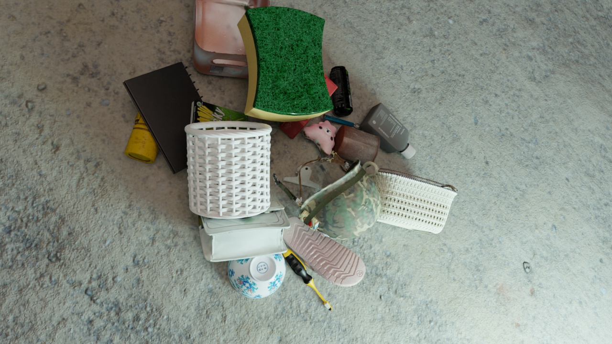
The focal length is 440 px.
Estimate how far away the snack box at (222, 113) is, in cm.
109.0
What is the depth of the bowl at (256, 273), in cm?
104.6
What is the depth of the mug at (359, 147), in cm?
119.1
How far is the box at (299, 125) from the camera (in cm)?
114.7
